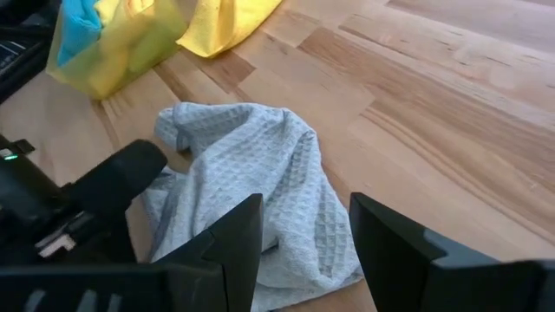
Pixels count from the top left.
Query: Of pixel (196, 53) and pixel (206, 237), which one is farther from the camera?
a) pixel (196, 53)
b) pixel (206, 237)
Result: a
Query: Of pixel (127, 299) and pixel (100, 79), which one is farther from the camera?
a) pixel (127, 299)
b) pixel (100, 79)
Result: b
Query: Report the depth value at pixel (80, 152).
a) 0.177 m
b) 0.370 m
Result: b
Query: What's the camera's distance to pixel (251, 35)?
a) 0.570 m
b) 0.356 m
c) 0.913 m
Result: b
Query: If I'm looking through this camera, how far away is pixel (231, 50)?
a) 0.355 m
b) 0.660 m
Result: a
